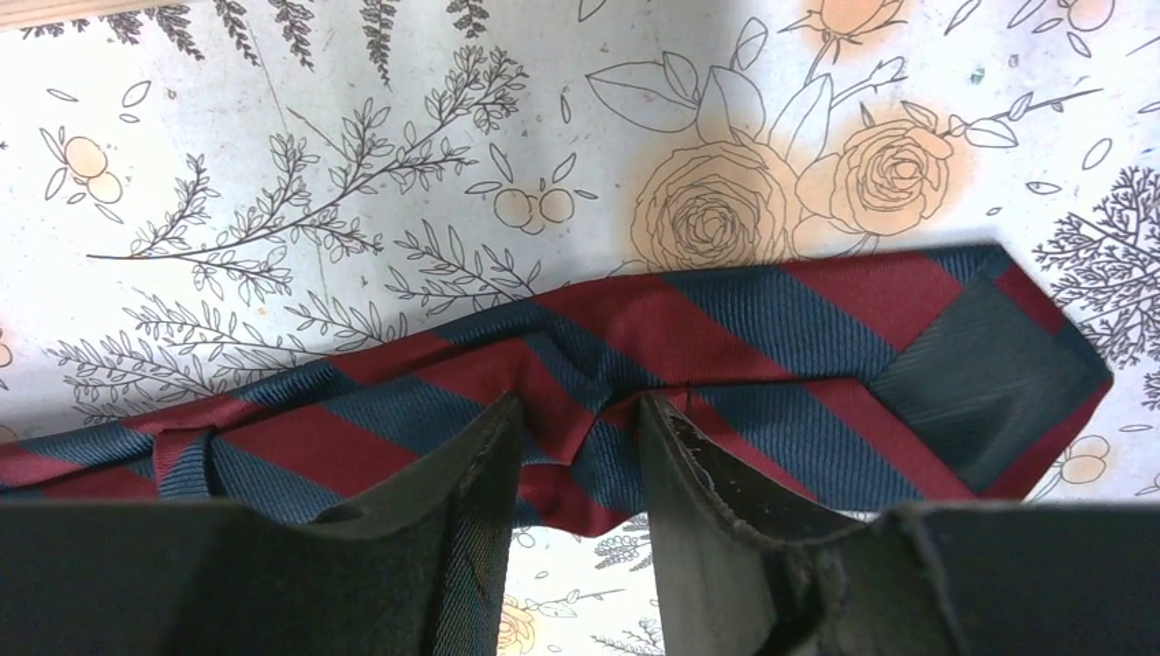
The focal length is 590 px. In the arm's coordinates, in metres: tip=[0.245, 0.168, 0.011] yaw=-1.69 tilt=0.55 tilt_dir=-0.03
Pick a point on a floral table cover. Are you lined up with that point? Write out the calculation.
Floral table cover: at (308, 176)
Where the gripper would land: (582, 407)
Offset right in the picture ≈ -0.066 m
Offset up in the picture ≈ 0.057 m
Picture right, in the arm's axes = (cos(yaw), sin(yaw)) = (cos(-1.69), sin(-1.69)) = (-0.119, -0.993)
Picture up, in the arm's axes = (-sin(yaw), cos(yaw)) = (0.993, -0.119)
Move = offset right · picture right + offset up · picture up = -0.066 · (-0.119, -0.993) + 0.057 · (0.993, -0.119) = (0.064, 0.059) m
Target = tip + move = (0.245, 0.168) + (0.064, 0.059) = (0.309, 0.227) m
Length of the move = √(0.064² + 0.059²) = 0.087 m
Lined up (within 0.02 m)? 0.087 ≥ 0.02, so no
